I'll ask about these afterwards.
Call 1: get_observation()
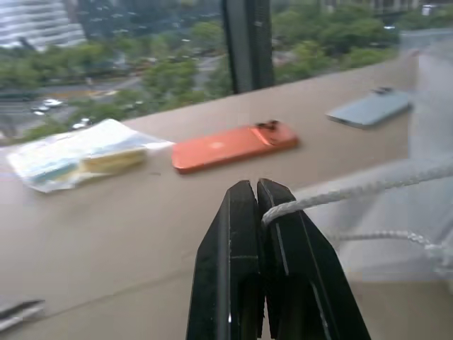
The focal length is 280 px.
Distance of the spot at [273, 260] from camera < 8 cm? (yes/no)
yes
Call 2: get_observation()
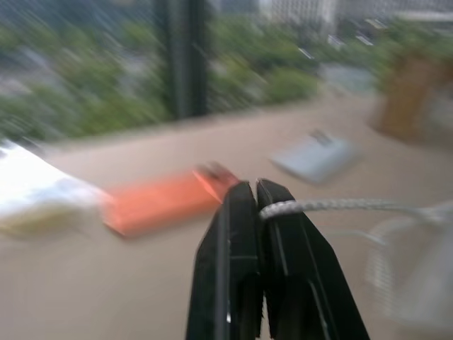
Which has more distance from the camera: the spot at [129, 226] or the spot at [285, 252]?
spot at [129, 226]
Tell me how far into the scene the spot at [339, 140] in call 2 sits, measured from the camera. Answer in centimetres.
49.9
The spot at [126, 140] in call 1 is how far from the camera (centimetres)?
41.2
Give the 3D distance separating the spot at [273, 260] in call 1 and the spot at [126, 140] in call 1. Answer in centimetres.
39.0
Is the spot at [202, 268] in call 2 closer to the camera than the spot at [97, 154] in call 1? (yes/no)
yes
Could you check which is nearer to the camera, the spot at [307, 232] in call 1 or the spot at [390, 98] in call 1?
spot at [307, 232] in call 1
